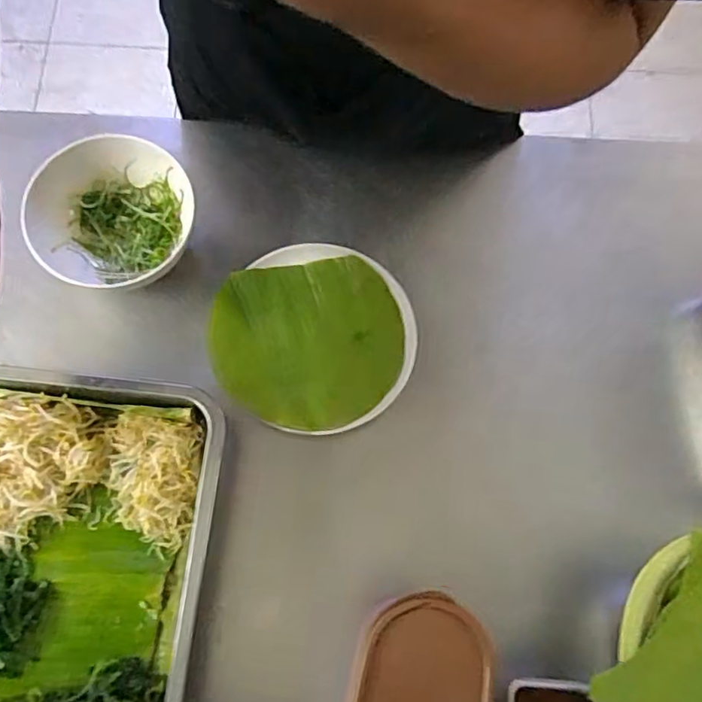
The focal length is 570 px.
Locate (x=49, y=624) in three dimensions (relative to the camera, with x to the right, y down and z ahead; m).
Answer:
(-0.268, 0.243, 0.483)

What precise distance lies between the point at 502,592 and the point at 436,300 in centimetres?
30.6

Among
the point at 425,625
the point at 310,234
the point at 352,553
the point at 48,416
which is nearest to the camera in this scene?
the point at 425,625

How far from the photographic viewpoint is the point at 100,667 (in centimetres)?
47.1

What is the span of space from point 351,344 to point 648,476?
0.332 m

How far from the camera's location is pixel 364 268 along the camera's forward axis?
60.8 centimetres

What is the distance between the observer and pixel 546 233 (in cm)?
65.4

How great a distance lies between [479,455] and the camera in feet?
1.948

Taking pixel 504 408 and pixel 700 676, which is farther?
pixel 504 408

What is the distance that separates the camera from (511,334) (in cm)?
62.1

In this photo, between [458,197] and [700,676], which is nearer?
[700,676]

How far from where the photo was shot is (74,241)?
0.593m

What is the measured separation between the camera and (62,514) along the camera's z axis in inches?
20.10

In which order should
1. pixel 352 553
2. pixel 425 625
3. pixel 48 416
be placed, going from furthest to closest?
pixel 352 553
pixel 48 416
pixel 425 625

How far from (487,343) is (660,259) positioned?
22.0cm

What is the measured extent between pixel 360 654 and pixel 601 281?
461mm

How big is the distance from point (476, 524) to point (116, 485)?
0.350 m

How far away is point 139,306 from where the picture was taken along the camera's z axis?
625 millimetres

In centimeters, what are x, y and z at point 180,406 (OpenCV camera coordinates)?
(-15.6, 5.1, 51.8)

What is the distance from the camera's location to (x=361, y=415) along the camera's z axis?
0.551 m

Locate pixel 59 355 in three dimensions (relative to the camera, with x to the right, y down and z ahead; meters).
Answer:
(-0.316, 0.005, 0.611)

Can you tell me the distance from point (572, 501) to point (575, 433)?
7.0cm
